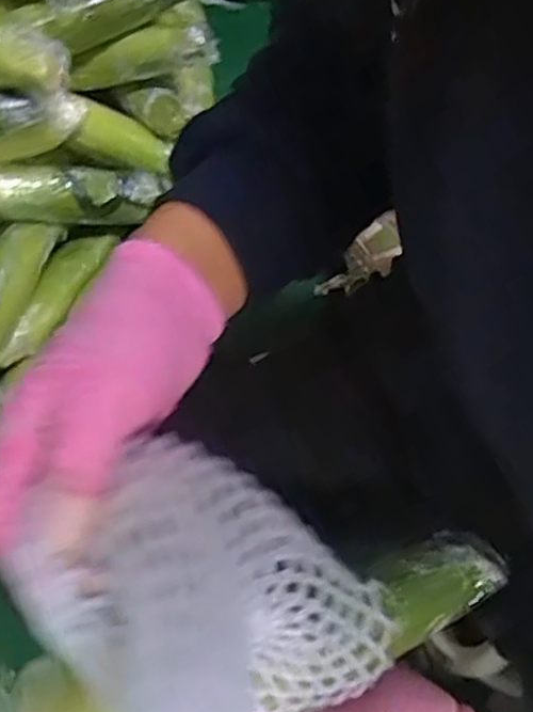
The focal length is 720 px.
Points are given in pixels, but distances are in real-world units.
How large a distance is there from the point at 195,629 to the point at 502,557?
191mm

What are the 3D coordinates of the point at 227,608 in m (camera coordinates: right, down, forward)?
(-0.014, 0.089, 0.257)

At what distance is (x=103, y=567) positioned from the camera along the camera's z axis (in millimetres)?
278

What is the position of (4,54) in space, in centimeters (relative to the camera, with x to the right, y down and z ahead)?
(-21.2, -24.3, 56.6)

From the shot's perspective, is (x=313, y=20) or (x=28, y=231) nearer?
(x=313, y=20)

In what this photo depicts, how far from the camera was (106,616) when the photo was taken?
0.28 m

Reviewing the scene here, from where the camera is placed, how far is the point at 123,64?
69.3cm

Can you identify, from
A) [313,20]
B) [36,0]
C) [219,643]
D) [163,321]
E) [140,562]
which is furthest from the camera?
[36,0]

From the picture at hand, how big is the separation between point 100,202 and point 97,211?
0.036 ft

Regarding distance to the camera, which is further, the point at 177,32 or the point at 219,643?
the point at 177,32

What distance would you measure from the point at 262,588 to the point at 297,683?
5.7 cm

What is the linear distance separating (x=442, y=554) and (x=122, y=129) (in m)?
0.53

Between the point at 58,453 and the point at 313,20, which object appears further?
the point at 313,20

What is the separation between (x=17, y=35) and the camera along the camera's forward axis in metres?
0.57

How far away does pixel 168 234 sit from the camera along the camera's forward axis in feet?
1.10

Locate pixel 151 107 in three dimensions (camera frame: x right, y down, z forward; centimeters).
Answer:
(-11.6, -25.1, 71.6)

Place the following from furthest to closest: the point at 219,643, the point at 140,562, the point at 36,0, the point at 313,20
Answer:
the point at 36,0 > the point at 313,20 > the point at 140,562 > the point at 219,643

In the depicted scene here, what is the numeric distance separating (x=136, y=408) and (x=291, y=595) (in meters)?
0.10

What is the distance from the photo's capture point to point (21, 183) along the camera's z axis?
0.67 m

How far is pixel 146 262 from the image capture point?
313mm

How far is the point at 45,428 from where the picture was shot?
29.1cm

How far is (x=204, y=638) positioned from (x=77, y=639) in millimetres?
57

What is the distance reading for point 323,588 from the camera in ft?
1.02
